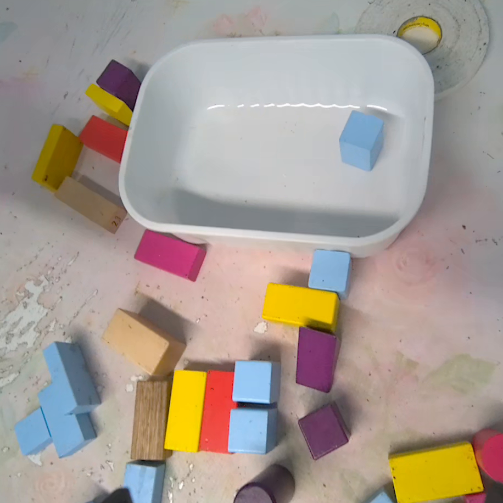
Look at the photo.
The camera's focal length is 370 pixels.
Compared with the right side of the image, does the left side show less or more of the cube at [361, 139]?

Less.

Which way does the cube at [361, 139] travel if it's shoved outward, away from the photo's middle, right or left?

Right.

